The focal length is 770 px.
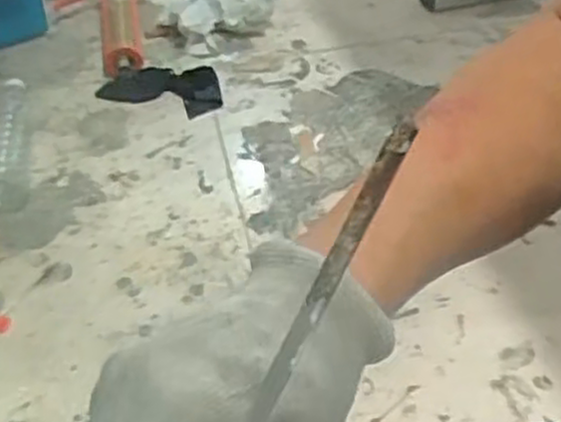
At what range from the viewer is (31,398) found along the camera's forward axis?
2.355ft

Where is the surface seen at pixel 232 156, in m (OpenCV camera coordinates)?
(-0.064, -0.072, 1.010)

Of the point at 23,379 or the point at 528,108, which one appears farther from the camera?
the point at 23,379

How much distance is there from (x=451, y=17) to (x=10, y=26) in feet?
2.382

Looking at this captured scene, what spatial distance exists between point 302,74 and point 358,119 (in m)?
0.141

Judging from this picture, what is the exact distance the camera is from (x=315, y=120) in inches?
42.12

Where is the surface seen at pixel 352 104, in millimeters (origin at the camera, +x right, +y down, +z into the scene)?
(100, -151, 1098)

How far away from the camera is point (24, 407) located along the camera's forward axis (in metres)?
0.711

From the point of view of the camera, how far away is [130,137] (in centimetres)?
104.1

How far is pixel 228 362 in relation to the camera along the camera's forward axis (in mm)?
232

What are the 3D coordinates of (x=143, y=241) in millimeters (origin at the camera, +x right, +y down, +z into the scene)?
(-160, 36, 889)

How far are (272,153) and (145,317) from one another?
0.308 metres

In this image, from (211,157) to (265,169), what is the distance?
75 millimetres

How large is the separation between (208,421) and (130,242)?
2.276 ft

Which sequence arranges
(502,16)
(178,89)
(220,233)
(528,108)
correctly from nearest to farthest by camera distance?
(528,108) < (220,233) < (178,89) < (502,16)

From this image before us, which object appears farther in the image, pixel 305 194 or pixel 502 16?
pixel 502 16

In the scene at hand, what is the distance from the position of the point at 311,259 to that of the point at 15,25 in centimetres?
113.4

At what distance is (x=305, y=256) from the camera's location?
27.6 cm

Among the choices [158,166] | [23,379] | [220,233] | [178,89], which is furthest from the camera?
[178,89]

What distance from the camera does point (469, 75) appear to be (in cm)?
34.2

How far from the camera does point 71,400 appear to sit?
71.1 centimetres

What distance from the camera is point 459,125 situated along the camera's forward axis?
1.071 ft

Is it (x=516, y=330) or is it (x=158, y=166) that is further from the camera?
(x=158, y=166)
